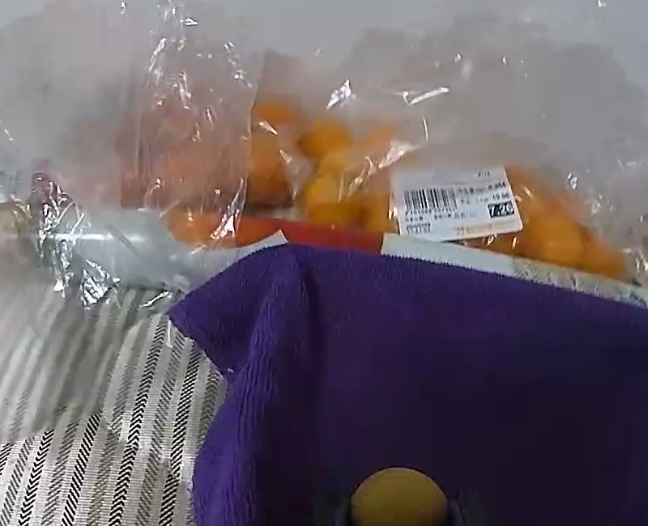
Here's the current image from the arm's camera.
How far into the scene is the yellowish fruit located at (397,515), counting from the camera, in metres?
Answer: 0.098 metres
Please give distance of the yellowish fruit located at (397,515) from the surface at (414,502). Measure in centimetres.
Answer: 0.5 centimetres
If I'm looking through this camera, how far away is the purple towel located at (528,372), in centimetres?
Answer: 16.9 centimetres
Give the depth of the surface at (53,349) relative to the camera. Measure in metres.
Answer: 0.168 metres
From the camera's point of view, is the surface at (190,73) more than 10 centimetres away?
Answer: yes
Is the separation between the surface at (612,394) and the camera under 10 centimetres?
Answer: no
